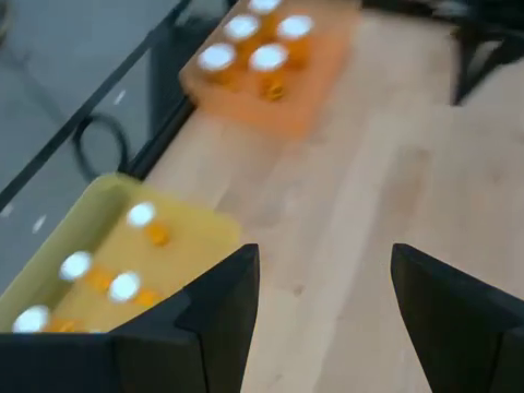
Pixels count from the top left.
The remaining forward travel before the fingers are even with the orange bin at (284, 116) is 37.6 centimeters.
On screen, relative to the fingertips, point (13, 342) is lower.
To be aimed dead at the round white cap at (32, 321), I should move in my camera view down.
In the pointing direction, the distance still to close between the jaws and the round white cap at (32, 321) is 16.7 centimeters.
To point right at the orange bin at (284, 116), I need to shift 2.6 centimeters left and 0.0 centimeters up.
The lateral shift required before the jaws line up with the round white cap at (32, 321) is 25.3 centimeters left.
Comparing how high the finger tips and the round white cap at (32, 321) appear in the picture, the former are higher.
